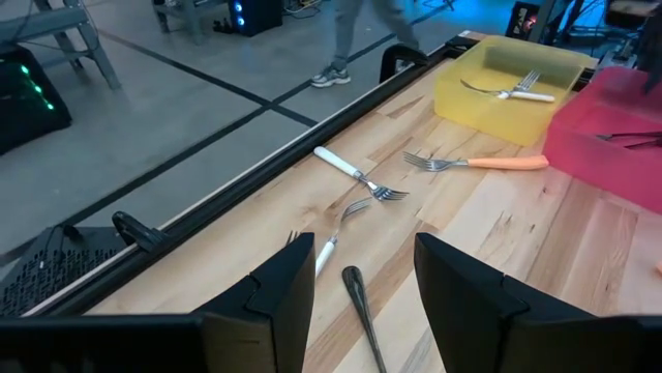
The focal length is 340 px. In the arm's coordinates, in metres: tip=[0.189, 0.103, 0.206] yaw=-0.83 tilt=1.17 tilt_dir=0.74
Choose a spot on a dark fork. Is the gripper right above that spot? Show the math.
Dark fork: pixel (361, 305)
Where the gripper would land: below the image
Offset right in the image ≈ 0.013 m
Offset up in the image ≈ 0.095 m
Image right, in the arm's axes = (cos(yaw), sin(yaw)) = (cos(-0.83), sin(-0.83)) = (0.675, -0.738)
Image up, in the arm's axes = (-sin(yaw), cos(yaw)) = (0.738, 0.675)
Move = offset right · image right + offset up · image up = 0.013 · (0.675, -0.738) + 0.095 · (0.738, 0.675) = (0.079, 0.055) m
Target = tip + move = (0.189, 0.103) + (0.079, 0.055) = (0.268, 0.158) m
Distance to move = √(0.079² + 0.055²) = 0.096 m
Lined up (within 0.02 m)? 0.096 ≥ 0.02, so no
